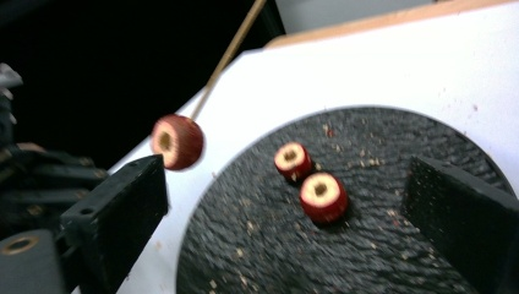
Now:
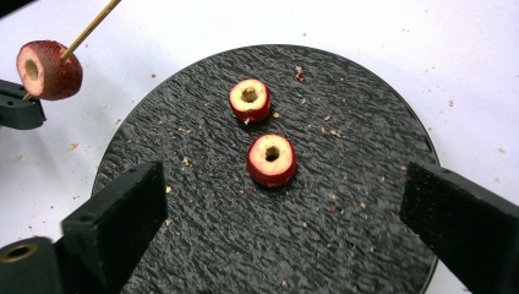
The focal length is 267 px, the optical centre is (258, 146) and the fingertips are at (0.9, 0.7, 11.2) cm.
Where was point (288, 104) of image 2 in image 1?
[325, 156]
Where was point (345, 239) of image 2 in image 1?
[420, 247]
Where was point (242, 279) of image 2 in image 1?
out of view
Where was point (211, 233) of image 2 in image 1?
[285, 279]
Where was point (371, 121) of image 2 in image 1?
[402, 141]
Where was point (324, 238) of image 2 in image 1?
[397, 252]
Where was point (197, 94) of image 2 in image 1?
[250, 173]
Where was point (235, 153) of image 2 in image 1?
[291, 207]
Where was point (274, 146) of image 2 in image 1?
[320, 183]
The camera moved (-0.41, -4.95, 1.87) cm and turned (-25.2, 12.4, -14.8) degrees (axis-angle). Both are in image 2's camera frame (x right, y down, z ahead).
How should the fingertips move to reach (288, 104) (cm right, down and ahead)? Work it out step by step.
Match in image 1: (325, 156)
Lens distortion: small
Corrected for the turn = (325, 156) rotated by (25.2, -12.4, 14.8) degrees = (279, 46)
Parallax in y = 46 − 104 = -58 px
Pixels from centre = 46 − 146 = -100 px
Depth = (focal length × move down − pixels from centre × move ahead) / parallax = (267 × (-4.95) − (-100) × 1.87) / (-58) = (-1321.65 − (-187)) / (-58) = -1134.65 / (-58) = 19.6 cm
Right of the camera = (x − centre x) × depth / focal length = (288 − 258) × 19.6 / 267 = 2.2 cm
Down from the camera = (y − centre y) × depth / focal length = (104 − 146) × 19.6 / 267 = -3.1 cm
Offset = (right, down, depth) − fingertips = (2.2, -3.1, 19.6) − (0.9, 0.7, 11.2) = (1.3, -3.8, 8.4) cm
If I closed now, would that point be between the fingertips? no
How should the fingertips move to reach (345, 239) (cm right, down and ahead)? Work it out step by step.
Match in image 1: (420, 247)
Lens distortion: small
Corrected for the turn = (420, 247) rotated by (25.2, -12.4, 14.8) degrees = (328, 147)
Parallax in y = 147 − 239 = -92 px
Pixels from centre = 147 − 146 = 1 px
Depth = (focal length × move down − pixels from centre × move ahead) / parallax = (267 × (-4.95) − 1 × 1.87) / (-92) = (-1321.65 − 1.87) / (-92) = -1323.52 / (-92) = 14.4 cm
Right of the camera = (x − centre x) × depth / focal length = (345 − 258) × 14.4 / 267 = 4.7 cm
Down from the camera = (y − centre y) × depth / focal length = (239 − 146) × 14.4 / 267 = 5.0 cm
Offset = (right, down, depth) − fingertips = (4.7, 5.0, 14.4) − (0.9, 0.7, 11.2) = (3.8, 4.3, 3.2) cm
If I closed now, would that point be between the fingertips? no
